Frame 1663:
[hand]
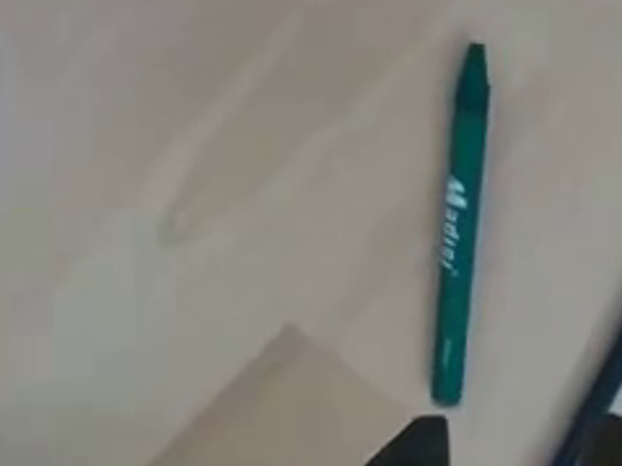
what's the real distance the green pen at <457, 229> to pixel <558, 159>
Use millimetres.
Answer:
About 29 mm
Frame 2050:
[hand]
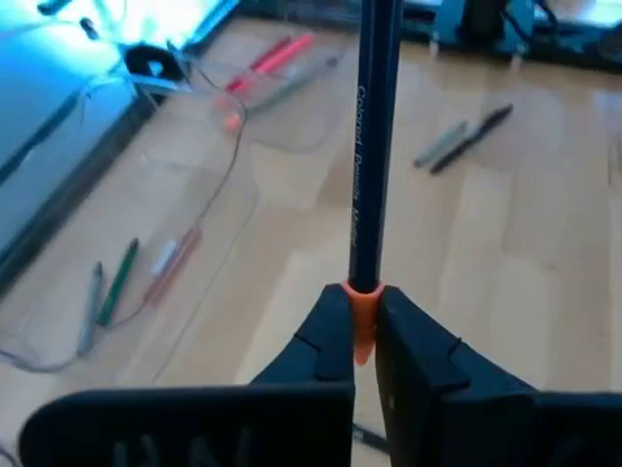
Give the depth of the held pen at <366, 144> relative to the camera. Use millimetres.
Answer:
About 86 mm
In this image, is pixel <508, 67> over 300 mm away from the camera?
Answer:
Yep
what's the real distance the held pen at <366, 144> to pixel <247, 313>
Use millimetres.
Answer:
About 310 mm
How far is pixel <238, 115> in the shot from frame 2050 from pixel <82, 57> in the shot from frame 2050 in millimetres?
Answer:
About 2198 mm
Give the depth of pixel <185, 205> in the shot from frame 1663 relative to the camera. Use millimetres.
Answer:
About 189 mm
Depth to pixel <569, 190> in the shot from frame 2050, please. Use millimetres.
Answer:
About 420 mm
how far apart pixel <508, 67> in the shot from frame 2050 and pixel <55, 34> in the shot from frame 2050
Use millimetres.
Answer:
About 2676 mm
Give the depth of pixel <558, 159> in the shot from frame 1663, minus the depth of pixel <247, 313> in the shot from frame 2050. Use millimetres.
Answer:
-180 mm
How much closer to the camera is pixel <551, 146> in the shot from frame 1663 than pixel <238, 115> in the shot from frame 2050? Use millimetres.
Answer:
331 mm
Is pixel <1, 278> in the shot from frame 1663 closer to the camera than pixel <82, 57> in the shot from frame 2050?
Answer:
Yep
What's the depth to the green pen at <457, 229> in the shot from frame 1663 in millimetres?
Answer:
About 194 mm
